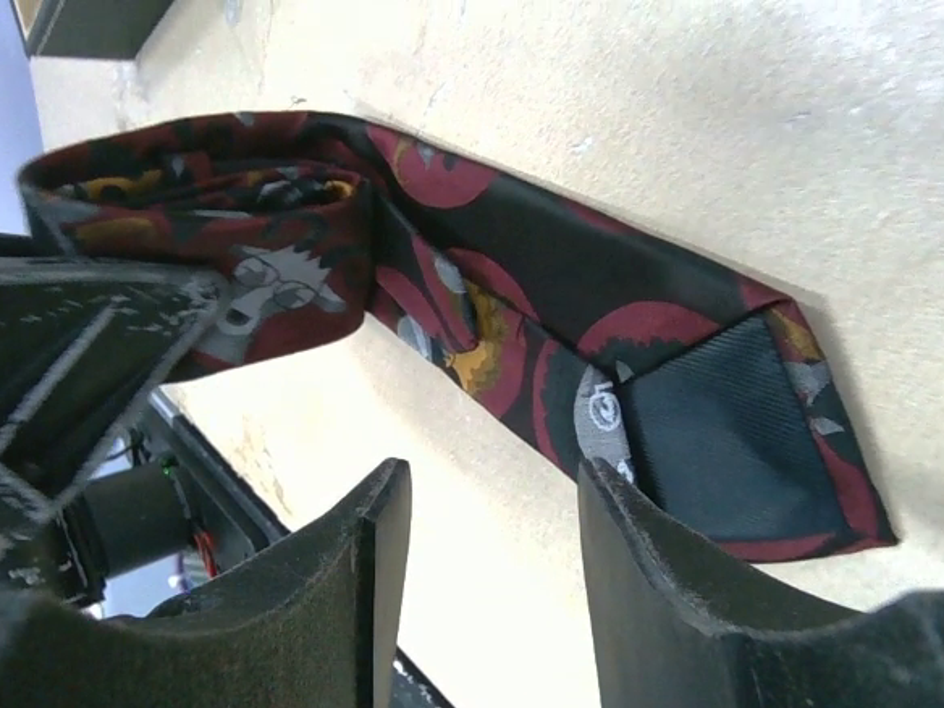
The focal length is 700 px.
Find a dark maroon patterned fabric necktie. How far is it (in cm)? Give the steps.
Position in the image: (642, 359)
Opposite edges: (22, 170), (854, 434)
Size in the image = sqrt((854 - 22)^2 + (434 - 170)^2) = 873 px
True size: about 21.5 cm
Distance from the camera = focal length * true size / size in the image = 700 * 21.5 / 873 = 17.2 cm
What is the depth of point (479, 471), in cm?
24.6
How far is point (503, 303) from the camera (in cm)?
20.8
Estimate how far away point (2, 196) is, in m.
0.55
